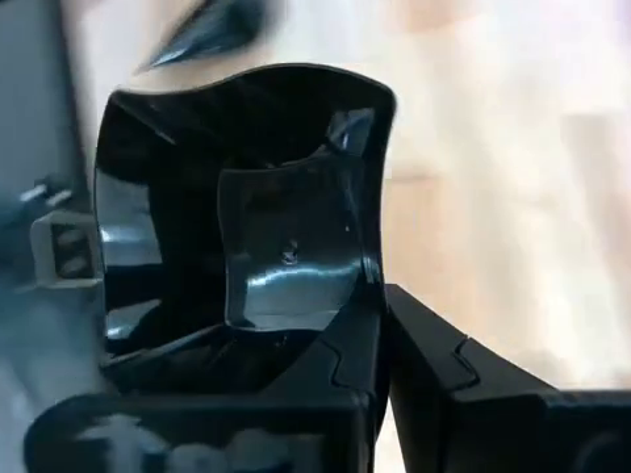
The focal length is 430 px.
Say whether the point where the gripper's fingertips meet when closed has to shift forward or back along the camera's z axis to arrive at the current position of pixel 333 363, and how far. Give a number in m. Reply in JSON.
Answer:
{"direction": "back", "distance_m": 0.042}

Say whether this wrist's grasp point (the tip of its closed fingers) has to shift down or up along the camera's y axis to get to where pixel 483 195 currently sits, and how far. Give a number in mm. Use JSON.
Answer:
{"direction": "up", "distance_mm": 43}

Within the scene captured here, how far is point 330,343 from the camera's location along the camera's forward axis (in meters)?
0.07

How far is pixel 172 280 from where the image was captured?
14.7 centimetres

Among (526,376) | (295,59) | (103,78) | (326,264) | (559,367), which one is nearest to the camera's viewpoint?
(526,376)

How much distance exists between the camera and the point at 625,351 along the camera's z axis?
0.23m

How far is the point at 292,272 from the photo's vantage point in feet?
0.43

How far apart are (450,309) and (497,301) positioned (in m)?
0.03

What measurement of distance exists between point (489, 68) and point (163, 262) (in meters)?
0.23

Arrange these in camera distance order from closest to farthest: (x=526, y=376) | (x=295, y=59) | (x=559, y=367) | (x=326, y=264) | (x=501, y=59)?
(x=526, y=376), (x=326, y=264), (x=559, y=367), (x=501, y=59), (x=295, y=59)

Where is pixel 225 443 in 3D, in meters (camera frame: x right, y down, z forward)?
(-0.008, 0.018, 0.037)

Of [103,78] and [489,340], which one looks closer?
[489,340]

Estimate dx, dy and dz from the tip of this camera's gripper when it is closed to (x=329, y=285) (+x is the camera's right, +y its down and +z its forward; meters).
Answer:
(-0.015, -0.004, 0.018)

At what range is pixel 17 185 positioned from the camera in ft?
1.07

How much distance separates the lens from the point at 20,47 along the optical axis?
1.113 feet

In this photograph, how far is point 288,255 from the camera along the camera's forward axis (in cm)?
13.1

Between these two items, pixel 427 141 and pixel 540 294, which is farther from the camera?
pixel 427 141

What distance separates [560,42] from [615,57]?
0.109 ft

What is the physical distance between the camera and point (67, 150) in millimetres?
320

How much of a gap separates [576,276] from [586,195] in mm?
49

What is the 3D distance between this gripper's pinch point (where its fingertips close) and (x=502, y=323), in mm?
169

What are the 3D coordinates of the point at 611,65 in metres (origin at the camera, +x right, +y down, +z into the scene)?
(0.179, -0.104, 0.244)

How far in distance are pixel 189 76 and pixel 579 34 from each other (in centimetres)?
25.6

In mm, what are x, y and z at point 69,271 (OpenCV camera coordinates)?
(-146, 21, 264)

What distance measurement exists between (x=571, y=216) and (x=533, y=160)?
40mm

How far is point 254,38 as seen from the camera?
0.30 metres
